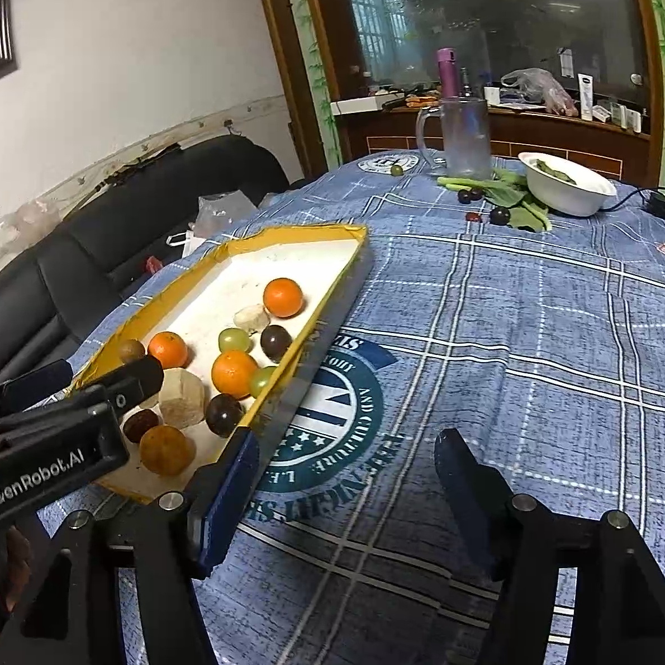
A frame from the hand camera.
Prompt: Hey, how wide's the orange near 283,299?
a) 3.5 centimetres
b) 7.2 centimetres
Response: a

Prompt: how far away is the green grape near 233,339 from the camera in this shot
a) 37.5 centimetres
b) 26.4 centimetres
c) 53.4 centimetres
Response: b

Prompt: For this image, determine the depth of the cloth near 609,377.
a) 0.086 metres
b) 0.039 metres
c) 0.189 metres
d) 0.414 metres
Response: c

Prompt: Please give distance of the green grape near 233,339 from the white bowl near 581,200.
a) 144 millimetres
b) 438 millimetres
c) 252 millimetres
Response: b

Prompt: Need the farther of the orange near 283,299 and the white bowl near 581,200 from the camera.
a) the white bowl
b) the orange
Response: a

